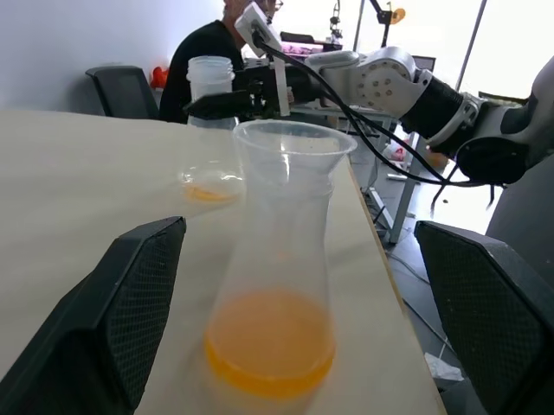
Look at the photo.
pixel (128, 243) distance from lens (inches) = 3
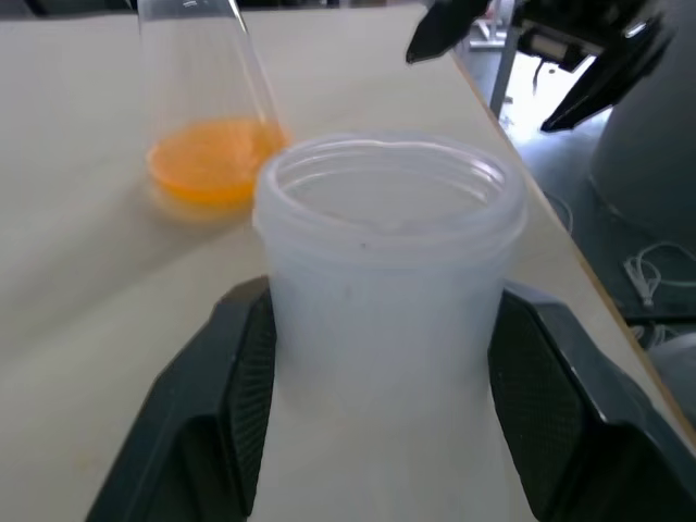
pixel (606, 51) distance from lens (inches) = 8
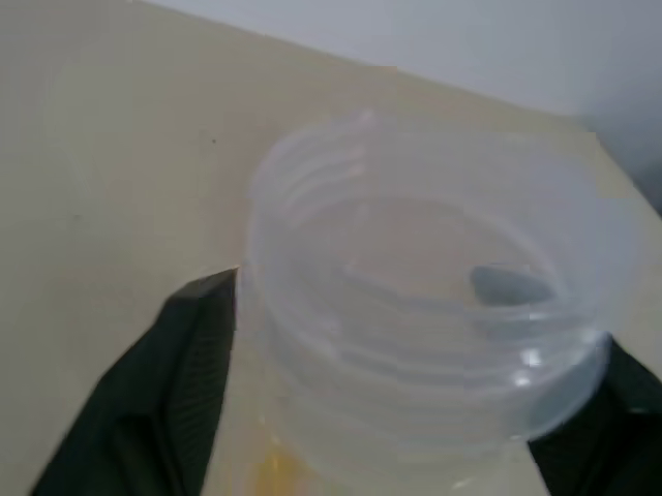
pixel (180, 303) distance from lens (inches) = 3
